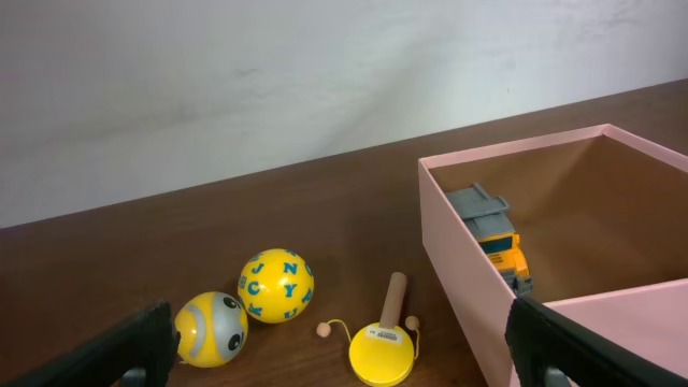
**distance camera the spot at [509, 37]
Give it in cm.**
about 58.5 centimetres

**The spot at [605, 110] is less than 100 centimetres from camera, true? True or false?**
true

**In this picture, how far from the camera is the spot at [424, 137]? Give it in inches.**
about 25.1 inches

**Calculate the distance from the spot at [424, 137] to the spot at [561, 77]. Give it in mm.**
about 277 millimetres

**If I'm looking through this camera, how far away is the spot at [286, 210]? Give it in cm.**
about 48.8 centimetres

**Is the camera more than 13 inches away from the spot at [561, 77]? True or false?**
true

